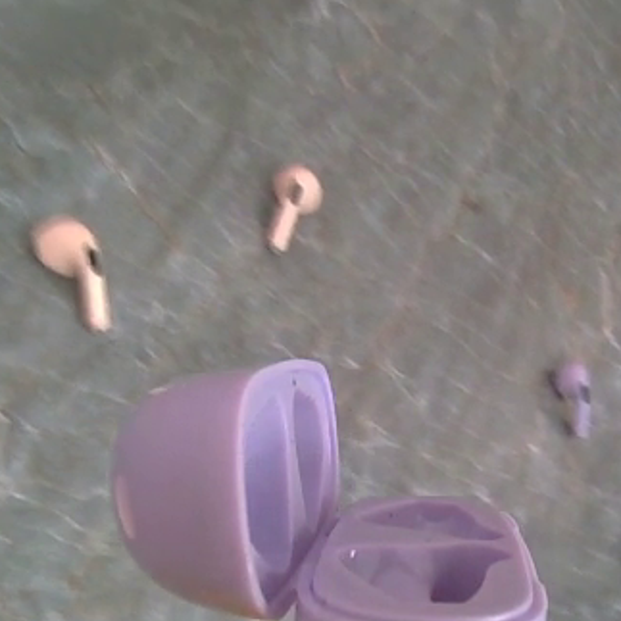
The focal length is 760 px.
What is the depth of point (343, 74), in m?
0.304
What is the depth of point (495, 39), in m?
0.362
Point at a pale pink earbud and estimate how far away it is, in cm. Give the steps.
Pixel: (64, 245)
Edges: (46, 221), (109, 306)
Size in the image = sqrt((109 - 46)**2 + (306 - 221)**2) = 106 px
Real size ~ 2.9 cm
Depth = focal length * real size / size in the image = 760 * 2.9 / 106 = 20.8 cm
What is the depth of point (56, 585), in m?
0.209
